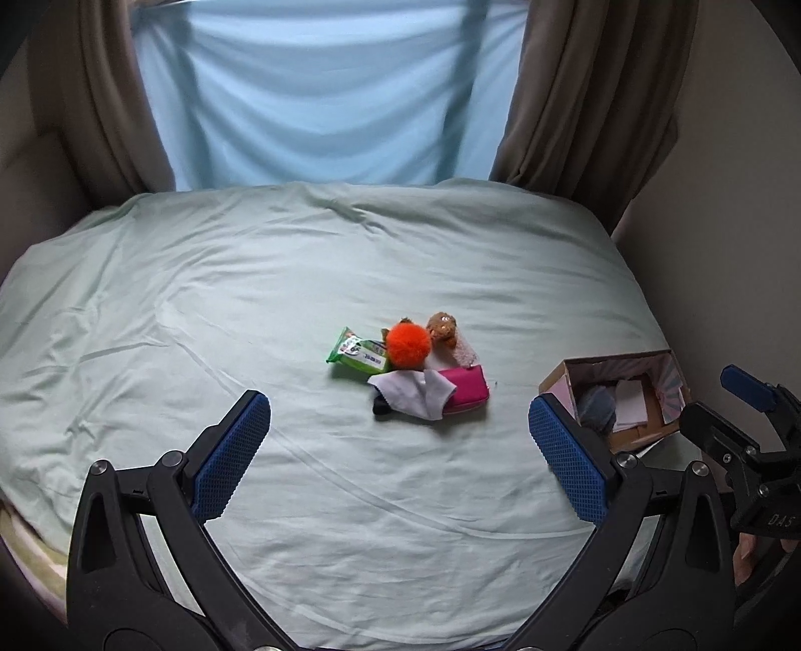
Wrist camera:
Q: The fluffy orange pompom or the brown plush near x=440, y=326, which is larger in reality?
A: fluffy orange pompom
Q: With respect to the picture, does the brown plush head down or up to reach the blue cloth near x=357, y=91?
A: up
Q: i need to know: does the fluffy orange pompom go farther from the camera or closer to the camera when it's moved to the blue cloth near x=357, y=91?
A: farther
